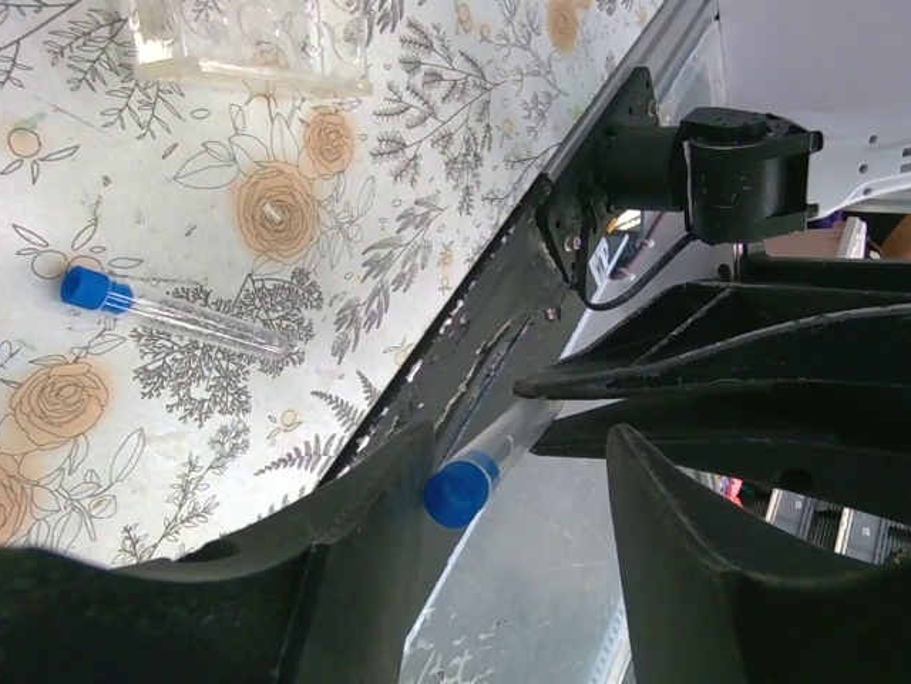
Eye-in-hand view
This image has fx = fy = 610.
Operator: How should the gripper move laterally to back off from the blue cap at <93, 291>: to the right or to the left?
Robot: right
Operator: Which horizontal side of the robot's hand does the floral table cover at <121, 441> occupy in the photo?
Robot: left
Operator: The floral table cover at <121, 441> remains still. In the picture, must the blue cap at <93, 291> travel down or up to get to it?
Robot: down
